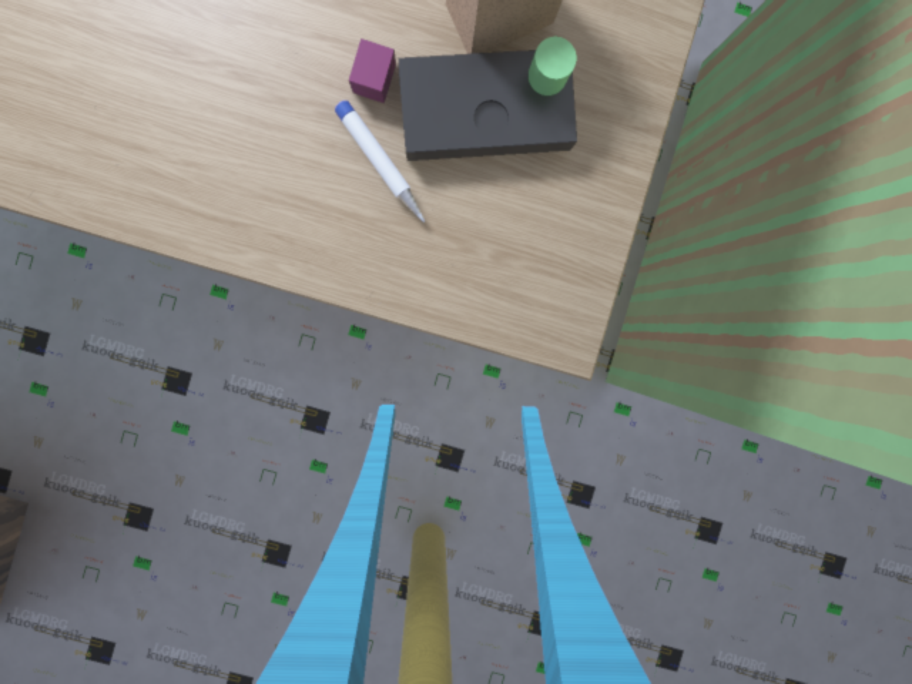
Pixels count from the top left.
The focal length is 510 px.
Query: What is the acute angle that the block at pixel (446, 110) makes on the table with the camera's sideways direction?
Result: 4°
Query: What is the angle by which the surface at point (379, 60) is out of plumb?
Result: 90°
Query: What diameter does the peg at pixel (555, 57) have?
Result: 3.2cm
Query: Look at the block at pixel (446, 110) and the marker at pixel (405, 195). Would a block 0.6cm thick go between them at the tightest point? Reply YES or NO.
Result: YES
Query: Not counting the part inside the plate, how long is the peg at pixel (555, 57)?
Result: 2.9cm
